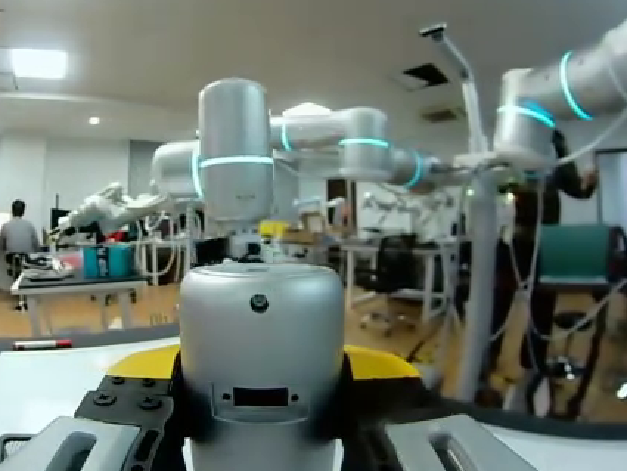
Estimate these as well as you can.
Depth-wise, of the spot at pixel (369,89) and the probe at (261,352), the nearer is the probe at (261,352).
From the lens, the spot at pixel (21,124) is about 2.74 metres away.
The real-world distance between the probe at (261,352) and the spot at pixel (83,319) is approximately 3.19 metres.
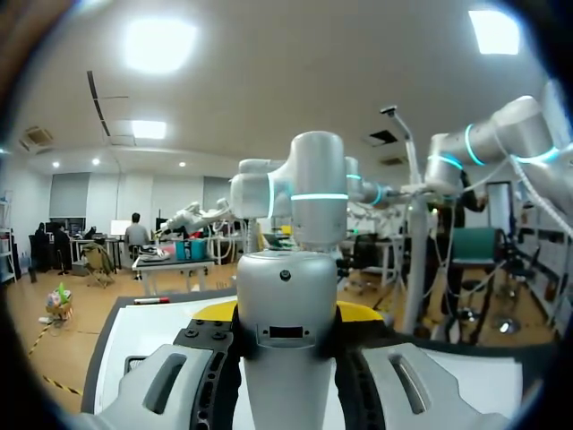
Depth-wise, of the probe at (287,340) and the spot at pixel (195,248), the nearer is the probe at (287,340).
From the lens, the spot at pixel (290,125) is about 2.78 metres away.
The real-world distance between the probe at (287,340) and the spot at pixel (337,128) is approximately 3.25 metres.
